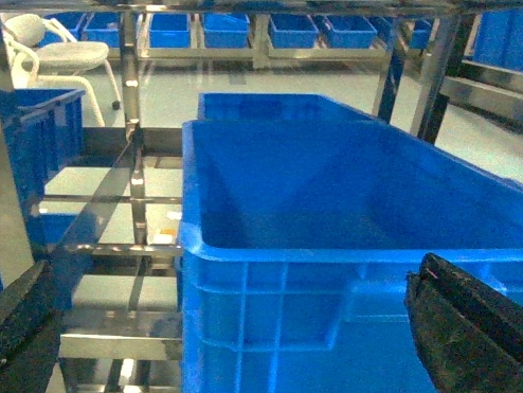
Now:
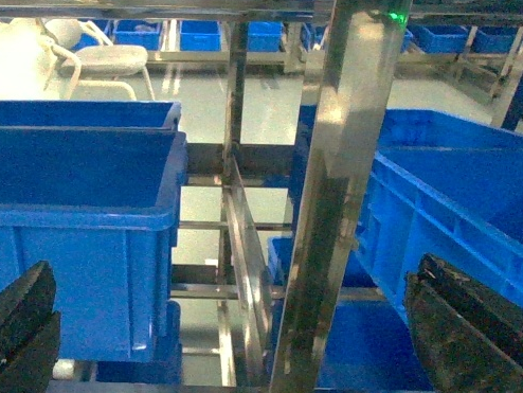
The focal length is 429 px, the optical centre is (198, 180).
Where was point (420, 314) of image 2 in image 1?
on the gripper
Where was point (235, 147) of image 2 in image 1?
[137, 130]
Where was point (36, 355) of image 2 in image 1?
on the gripper
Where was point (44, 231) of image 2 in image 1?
out of view
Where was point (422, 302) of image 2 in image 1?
on the gripper
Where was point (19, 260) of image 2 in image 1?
out of view
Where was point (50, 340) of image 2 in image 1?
on the gripper
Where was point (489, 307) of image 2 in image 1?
on the gripper
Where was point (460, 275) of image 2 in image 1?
on the gripper
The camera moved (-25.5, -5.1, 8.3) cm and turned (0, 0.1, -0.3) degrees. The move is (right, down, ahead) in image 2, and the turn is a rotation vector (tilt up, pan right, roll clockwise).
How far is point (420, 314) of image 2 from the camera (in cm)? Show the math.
Match in image 1: it moves with the camera, so can't triangulate
Depth by eye ≈ 9.8 cm
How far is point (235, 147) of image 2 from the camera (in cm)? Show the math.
Match in image 1: (137, 130)
Lens distortion: small
Without the rotation = (137, 130) rotated by (0, -0.1, 0.3) degrees = (136, 130)
Disparity in x = 136 - 235 = -99 px
Pixels from centre = 136 - 198 = -62 px
Depth = (focal length · move right - pixels from centre · move ahead) / disparity = (429 · (-25.5) - (-62) · 8.3) / (-99) = (-10939.5 - (-514.6)) / (-99) = -10424.9 / (-99) = 105.3 cm
